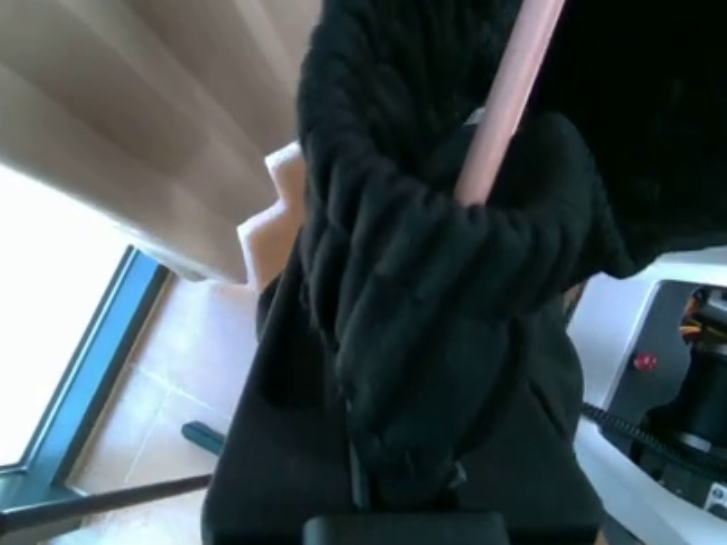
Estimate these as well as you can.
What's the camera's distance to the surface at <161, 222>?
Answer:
95.4 centimetres
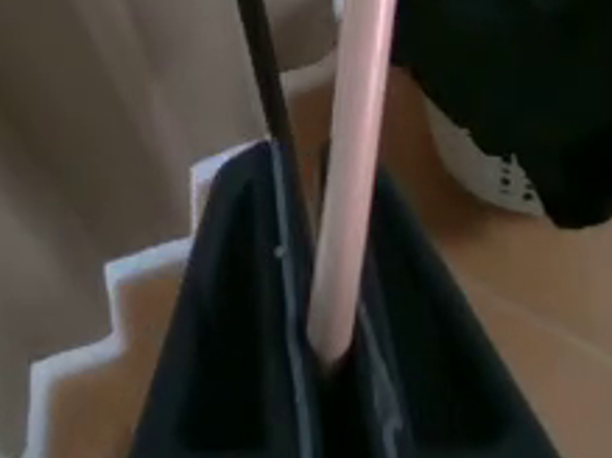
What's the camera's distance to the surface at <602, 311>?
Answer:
125.3 centimetres
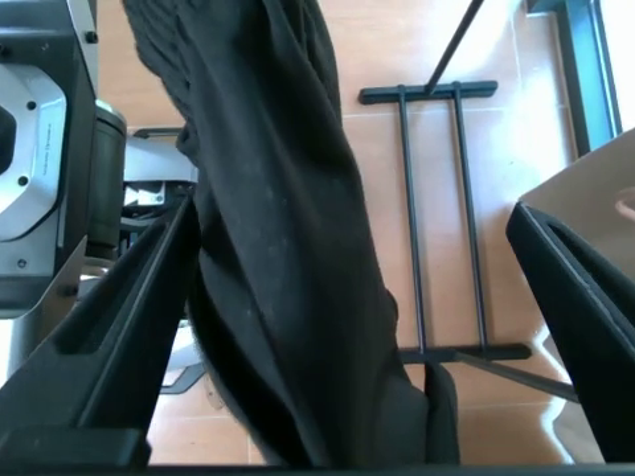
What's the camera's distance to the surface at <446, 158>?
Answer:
121.9 centimetres
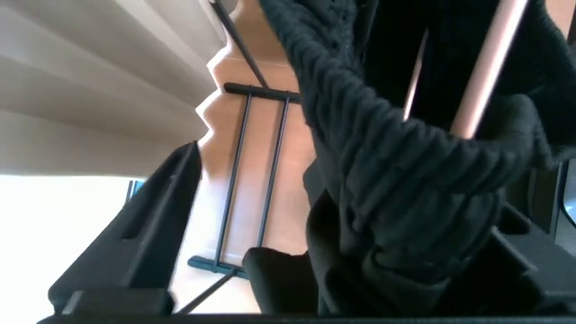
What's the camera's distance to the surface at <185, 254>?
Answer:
120.7 centimetres
